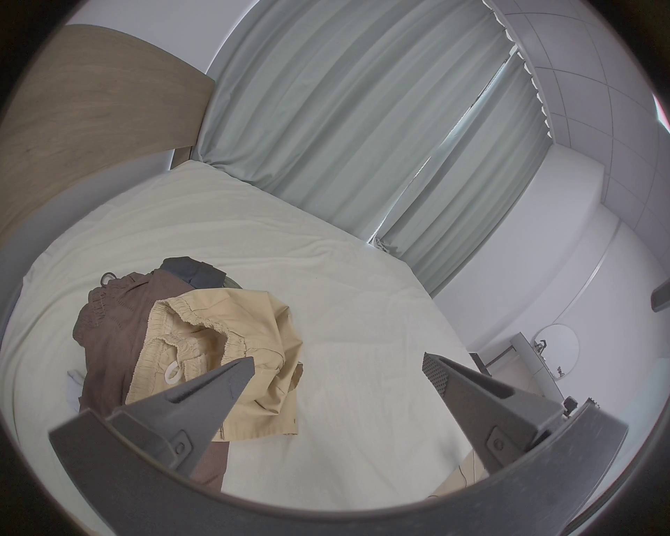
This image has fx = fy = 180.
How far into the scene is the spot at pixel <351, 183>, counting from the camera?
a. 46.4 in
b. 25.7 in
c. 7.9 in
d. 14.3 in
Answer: a
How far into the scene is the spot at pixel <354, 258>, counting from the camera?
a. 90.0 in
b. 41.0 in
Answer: b
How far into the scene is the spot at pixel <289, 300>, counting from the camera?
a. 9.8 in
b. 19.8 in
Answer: b
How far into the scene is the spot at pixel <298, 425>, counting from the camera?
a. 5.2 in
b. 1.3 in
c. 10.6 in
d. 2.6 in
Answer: c
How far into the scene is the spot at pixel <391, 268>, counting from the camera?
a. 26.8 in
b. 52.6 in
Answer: b
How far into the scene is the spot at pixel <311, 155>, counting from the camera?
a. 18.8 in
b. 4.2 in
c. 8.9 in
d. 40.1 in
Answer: d
